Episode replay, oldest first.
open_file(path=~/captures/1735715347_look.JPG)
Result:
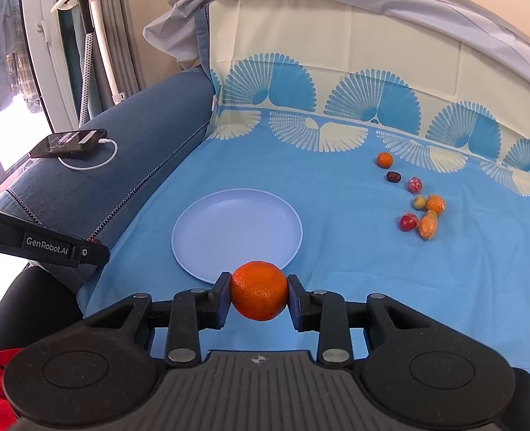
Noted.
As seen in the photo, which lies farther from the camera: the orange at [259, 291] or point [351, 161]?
Point [351, 161]

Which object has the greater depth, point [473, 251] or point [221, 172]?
Point [221, 172]

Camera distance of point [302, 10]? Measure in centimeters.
About 54.2cm

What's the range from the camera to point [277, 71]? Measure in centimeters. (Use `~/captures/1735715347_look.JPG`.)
About 65.3cm

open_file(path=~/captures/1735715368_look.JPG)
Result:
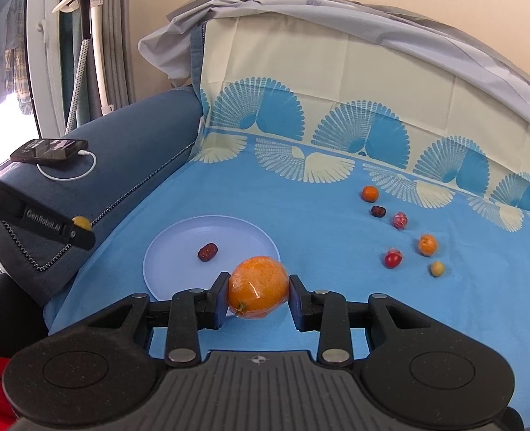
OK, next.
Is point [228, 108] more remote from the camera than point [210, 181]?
Yep

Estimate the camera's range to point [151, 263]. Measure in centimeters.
About 36.2cm

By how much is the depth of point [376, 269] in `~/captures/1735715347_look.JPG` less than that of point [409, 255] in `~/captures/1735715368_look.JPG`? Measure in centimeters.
6.6cm

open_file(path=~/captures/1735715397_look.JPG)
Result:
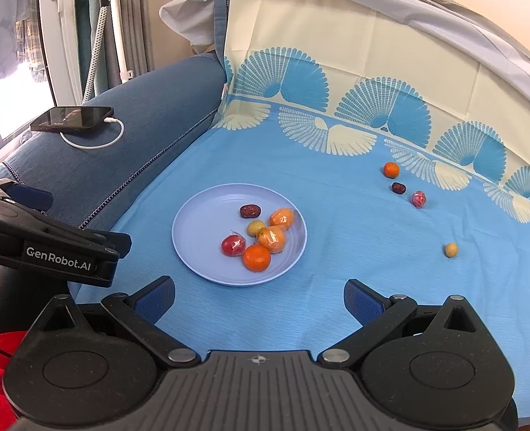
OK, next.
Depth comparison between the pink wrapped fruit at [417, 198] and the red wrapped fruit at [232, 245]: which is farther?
The pink wrapped fruit

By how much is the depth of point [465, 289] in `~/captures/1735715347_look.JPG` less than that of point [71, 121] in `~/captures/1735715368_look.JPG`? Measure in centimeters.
32.8cm

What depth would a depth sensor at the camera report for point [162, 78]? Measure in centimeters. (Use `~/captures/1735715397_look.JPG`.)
About 51.8cm

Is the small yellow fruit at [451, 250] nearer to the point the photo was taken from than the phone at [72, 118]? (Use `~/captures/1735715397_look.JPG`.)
Nope

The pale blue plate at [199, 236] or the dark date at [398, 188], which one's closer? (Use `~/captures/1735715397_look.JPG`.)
The pale blue plate

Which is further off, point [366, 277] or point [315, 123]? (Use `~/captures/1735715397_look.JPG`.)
Point [315, 123]

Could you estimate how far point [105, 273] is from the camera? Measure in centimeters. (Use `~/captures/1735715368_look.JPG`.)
About 34.7cm

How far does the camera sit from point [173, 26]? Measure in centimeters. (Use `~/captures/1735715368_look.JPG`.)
About 60.0cm

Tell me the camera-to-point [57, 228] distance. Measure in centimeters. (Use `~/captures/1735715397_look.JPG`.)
About 11.2cm

